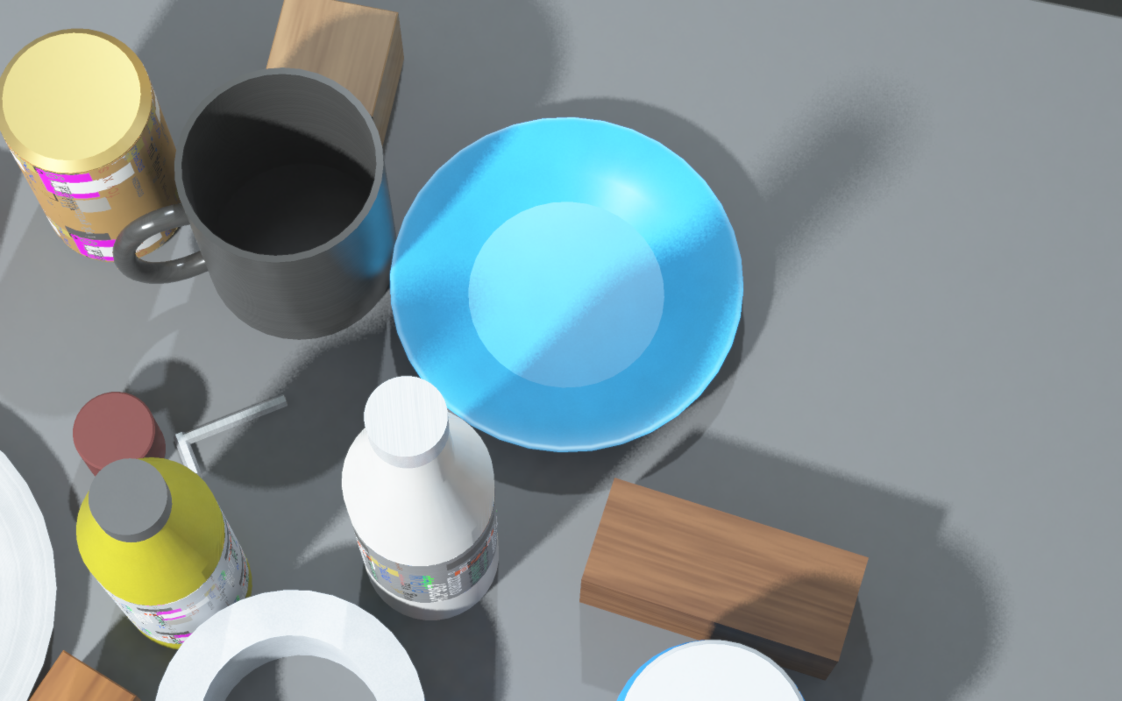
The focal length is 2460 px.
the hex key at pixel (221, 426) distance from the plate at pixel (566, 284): 17.1 centimeters.
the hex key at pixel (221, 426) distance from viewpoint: 111.2 centimeters.
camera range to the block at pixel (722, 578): 104.9 centimeters.
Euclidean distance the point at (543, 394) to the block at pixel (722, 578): 12.8 centimeters.
